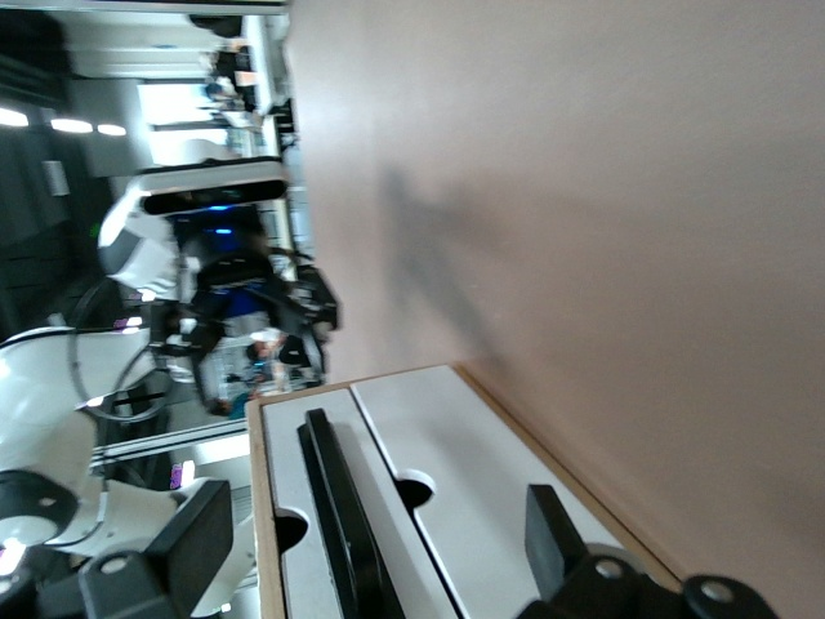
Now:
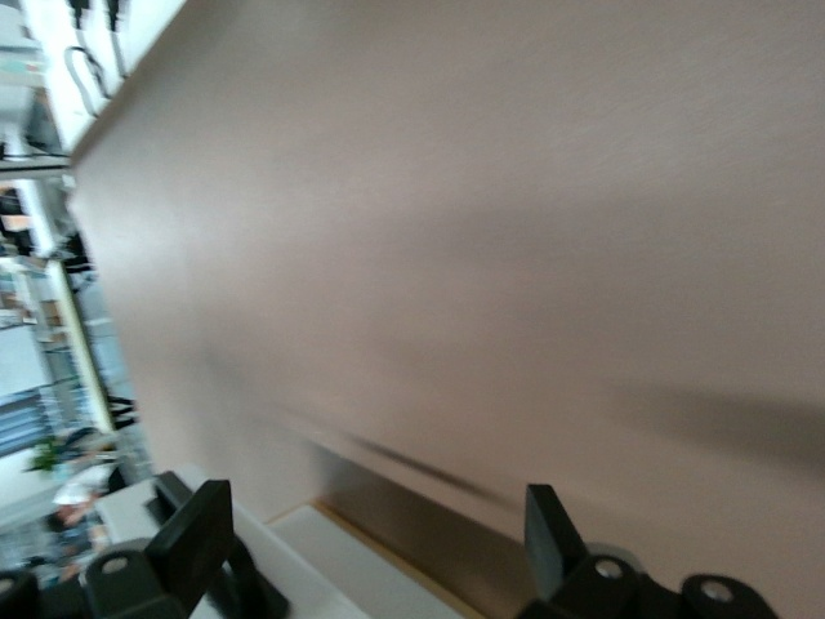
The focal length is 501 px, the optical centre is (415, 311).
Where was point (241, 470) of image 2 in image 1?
[390, 322]
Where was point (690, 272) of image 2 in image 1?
out of view
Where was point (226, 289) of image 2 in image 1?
[405, 113]
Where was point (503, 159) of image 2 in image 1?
out of view
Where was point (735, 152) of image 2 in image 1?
out of view
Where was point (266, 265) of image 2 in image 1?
[453, 69]
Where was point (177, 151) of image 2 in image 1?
out of view
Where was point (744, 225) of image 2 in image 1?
out of view
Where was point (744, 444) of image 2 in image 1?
out of view
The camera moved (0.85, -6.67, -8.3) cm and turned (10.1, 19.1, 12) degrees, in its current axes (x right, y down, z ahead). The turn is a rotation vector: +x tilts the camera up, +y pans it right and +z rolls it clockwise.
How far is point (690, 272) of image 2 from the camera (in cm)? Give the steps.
In image 1: out of view, so can't triangulate
Estimated depth ≈ 19.8 cm
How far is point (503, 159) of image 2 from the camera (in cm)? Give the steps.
In image 1: out of view, so can't triangulate
Estimated depth ≈ 25.2 cm
